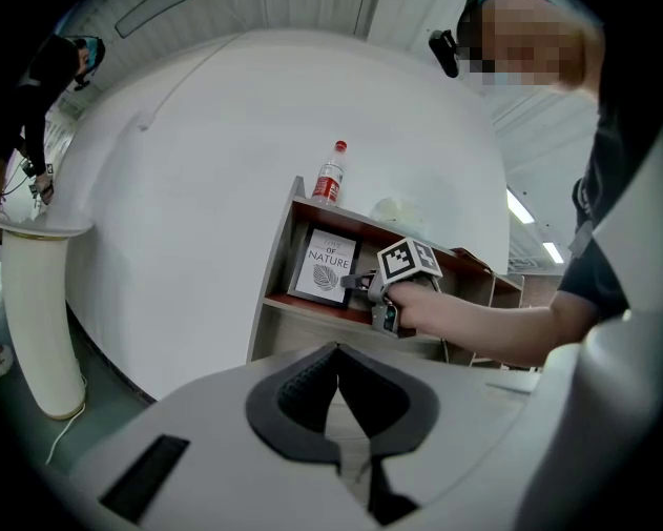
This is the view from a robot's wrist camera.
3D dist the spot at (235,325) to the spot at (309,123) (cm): 67.5
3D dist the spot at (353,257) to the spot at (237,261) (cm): 31.2
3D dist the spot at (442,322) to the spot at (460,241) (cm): 43.6
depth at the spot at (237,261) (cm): 39.3
